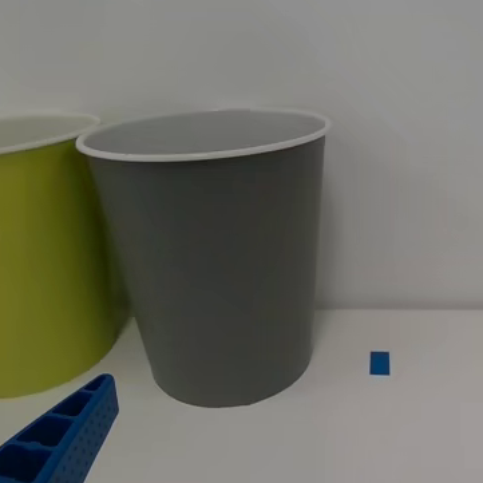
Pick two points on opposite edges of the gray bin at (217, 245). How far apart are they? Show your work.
True size ≈ 28.4 cm
Edges: (202, 113), (202, 404)
Apparent size = 404 - 113 = 291 px
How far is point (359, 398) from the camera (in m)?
0.463
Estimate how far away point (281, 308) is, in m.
0.442
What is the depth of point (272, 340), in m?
0.448
